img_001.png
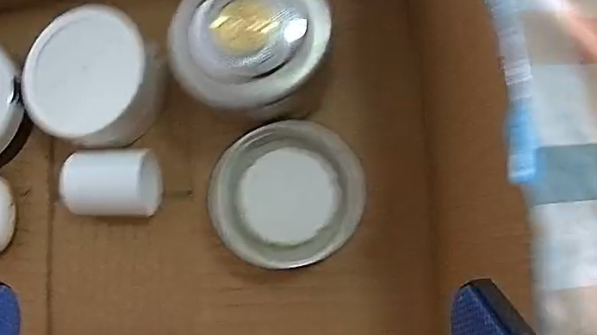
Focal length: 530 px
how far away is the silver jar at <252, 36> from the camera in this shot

21.6 cm

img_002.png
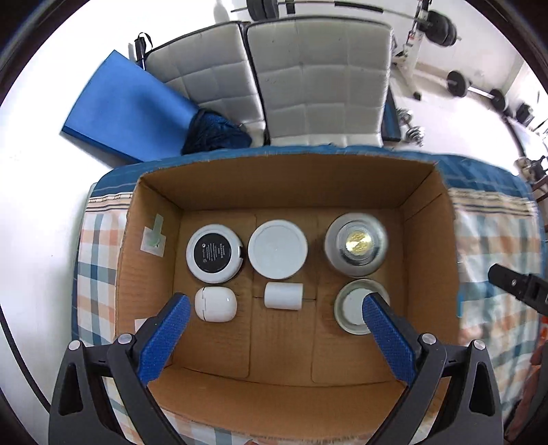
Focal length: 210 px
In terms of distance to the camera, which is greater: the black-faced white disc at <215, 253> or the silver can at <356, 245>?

the black-faced white disc

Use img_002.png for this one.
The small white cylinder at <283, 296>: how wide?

4.4 cm

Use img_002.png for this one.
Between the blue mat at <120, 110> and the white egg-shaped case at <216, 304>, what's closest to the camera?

the white egg-shaped case

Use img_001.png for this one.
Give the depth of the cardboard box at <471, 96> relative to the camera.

18.4 cm

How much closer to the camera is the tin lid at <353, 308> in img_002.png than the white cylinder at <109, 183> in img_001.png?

3.5 cm

